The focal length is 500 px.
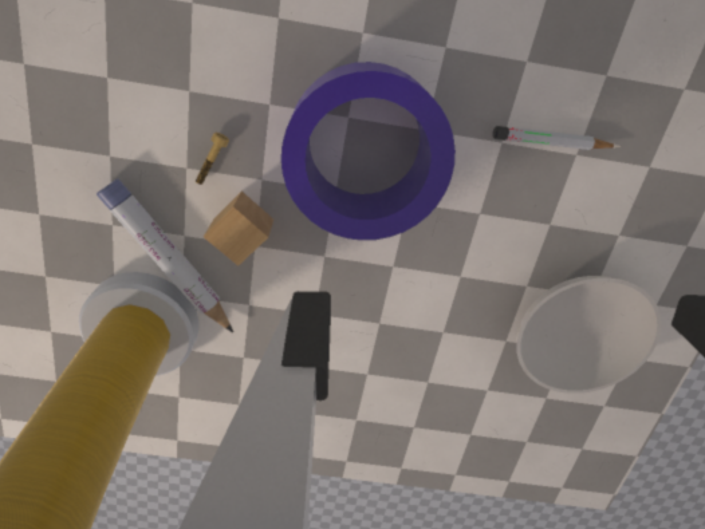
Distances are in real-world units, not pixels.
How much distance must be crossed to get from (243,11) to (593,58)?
224 millimetres

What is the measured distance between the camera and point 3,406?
17.73 inches

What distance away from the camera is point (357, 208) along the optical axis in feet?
1.103

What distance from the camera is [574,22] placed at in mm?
312

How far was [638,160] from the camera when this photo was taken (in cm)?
35.5

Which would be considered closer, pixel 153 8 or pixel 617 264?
pixel 153 8

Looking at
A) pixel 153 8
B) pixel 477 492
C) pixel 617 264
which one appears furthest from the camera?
pixel 477 492

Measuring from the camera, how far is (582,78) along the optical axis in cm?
32.8

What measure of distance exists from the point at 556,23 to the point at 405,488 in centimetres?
159.5

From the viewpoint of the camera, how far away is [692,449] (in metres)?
1.587

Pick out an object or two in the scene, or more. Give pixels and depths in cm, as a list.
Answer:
- cube [239,228]: 33.8 cm
- bolt [216,147]: 33.5 cm
- pencil [550,138]: 33.8 cm
- marker [162,251]: 36.1 cm
- bowl [587,334]: 41.9 cm

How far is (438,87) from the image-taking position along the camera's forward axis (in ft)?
1.077

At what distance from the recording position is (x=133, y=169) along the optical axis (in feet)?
1.146

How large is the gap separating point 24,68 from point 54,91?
0.070ft

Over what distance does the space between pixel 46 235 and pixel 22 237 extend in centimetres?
1.9

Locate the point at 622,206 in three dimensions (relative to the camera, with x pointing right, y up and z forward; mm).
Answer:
(196, 42, 371)

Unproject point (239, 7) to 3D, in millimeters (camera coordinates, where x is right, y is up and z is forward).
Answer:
(-70, 160, 302)
